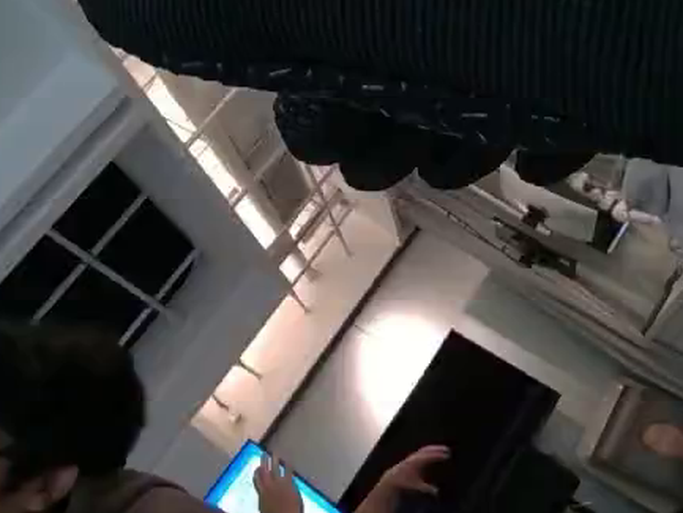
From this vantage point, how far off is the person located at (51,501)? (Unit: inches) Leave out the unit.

23.9

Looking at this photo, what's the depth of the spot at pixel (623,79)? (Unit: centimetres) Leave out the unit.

6.0

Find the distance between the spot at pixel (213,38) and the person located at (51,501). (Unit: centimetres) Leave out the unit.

63.6

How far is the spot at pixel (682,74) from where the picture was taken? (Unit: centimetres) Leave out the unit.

5.6

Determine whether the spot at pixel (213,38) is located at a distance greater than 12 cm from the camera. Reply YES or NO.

NO

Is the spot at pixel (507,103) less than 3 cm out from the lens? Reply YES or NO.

NO

